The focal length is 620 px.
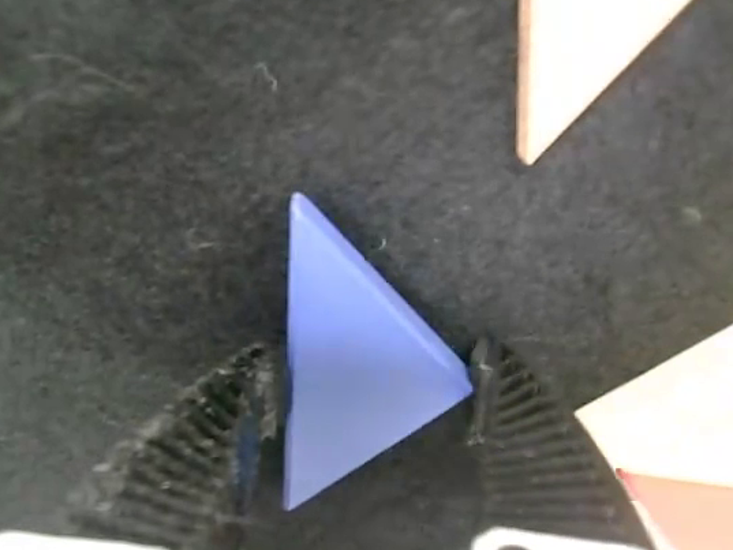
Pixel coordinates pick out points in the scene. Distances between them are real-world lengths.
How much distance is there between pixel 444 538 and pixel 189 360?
72 millimetres

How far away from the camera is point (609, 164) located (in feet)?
0.34

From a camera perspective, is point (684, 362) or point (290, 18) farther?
point (684, 362)

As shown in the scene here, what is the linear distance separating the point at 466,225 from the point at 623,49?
0.117ft

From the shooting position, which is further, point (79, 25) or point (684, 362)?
point (684, 362)

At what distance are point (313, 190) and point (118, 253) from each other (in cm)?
3.7

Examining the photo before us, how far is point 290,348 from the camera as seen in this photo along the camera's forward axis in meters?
0.11

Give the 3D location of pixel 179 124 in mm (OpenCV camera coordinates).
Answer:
(-30, -24, 100)

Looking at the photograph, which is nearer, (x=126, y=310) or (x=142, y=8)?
(x=142, y=8)

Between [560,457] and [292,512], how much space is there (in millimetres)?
69

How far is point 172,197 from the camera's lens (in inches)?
4.14

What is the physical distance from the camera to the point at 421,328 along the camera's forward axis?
11.1 cm

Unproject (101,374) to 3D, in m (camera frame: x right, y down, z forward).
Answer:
(-0.053, 0.020, 0.121)

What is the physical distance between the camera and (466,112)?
10.0 cm

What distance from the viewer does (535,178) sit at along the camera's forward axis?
0.346 feet

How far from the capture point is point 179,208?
106mm

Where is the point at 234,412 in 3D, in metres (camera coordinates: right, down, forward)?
(-0.021, 0.022, 0.100)

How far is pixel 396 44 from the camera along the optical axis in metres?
0.10

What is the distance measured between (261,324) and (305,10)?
0.181 feet

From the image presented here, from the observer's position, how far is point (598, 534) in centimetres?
8.0

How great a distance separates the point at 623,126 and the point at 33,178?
0.321ft
